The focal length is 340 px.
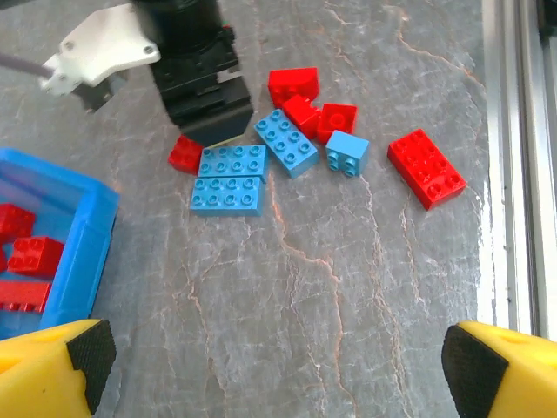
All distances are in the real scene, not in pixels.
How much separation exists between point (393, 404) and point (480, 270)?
0.391 feet

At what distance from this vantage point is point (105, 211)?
0.312 meters

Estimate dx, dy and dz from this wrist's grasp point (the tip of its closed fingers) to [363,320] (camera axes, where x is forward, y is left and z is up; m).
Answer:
(0.171, -0.068, -0.051)

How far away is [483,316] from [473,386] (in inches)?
7.90

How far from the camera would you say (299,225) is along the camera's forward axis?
305 mm

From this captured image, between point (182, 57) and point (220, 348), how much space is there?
226 millimetres

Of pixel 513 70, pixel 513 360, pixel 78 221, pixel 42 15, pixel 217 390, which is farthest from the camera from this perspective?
pixel 42 15

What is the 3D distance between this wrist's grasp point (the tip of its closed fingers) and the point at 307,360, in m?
0.189

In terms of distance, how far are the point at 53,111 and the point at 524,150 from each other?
1.717ft

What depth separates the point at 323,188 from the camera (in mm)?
314

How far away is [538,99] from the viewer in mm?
303

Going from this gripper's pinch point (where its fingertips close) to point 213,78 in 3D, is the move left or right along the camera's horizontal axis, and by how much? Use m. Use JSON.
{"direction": "left", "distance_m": 0.045}

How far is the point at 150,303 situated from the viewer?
308 mm

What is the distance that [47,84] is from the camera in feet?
0.756

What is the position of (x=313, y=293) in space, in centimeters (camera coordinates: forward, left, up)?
(28.1, -3.2, -6.8)

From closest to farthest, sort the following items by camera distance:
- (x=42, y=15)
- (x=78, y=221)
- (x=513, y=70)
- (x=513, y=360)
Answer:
(x=513, y=360) → (x=78, y=221) → (x=513, y=70) → (x=42, y=15)

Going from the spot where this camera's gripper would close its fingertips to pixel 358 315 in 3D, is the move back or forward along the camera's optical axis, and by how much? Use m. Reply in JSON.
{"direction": "forward", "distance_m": 0.173}

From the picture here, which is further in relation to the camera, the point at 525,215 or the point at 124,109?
the point at 124,109

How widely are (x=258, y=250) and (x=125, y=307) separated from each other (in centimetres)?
13.3

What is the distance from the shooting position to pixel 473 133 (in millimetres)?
303

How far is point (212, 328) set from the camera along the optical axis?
0.943 ft

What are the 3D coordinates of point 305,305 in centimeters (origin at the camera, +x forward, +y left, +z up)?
(27.8, -2.5, -7.8)

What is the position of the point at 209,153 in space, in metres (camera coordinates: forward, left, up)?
(0.328, 0.062, 0.054)

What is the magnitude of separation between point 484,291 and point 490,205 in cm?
7.1

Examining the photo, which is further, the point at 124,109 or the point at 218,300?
the point at 124,109

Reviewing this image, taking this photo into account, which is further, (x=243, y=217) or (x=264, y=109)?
(x=264, y=109)

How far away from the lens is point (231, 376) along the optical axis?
270 mm
